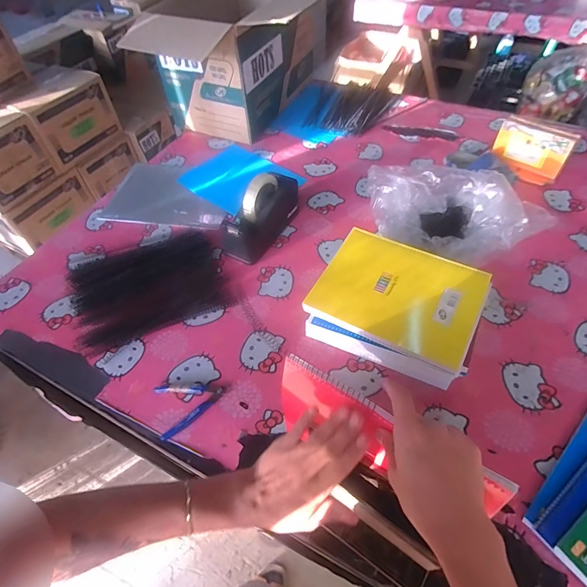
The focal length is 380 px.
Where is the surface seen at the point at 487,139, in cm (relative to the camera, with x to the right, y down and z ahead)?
(55.2, -43.9, 107.8)

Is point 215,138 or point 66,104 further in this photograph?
point 66,104

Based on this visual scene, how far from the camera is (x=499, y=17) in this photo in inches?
69.24

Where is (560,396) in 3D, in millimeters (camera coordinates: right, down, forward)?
(424, 164, 600)

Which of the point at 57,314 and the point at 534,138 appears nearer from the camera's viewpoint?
the point at 57,314

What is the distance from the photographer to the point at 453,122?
45.05 inches

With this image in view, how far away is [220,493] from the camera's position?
416 millimetres

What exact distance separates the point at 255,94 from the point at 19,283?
29.74 inches

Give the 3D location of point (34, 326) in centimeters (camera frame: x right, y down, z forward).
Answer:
(-51.0, 6.4, 74.5)

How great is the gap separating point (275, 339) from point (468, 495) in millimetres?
433

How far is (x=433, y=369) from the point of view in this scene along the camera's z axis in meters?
0.588

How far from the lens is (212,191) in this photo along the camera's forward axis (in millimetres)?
1013

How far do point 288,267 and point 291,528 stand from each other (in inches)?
19.89

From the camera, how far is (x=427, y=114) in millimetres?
1167

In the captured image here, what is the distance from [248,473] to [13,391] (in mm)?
1727

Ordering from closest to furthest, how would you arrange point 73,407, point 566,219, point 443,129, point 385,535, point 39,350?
point 385,535 < point 73,407 < point 39,350 < point 566,219 < point 443,129

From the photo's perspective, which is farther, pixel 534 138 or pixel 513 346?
pixel 534 138

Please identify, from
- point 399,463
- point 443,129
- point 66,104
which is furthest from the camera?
point 66,104

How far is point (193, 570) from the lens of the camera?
1.257m

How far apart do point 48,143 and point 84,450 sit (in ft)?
4.786

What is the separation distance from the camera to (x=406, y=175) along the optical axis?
84.0cm

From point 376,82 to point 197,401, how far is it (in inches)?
92.84

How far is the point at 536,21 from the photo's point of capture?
1715 mm
